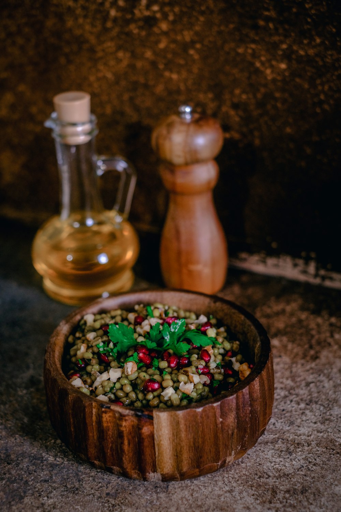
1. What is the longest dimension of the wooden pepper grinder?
16.1cm.
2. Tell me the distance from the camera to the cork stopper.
58.9cm.
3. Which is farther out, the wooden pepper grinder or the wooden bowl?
The wooden pepper grinder.
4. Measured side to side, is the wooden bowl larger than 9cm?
Yes.
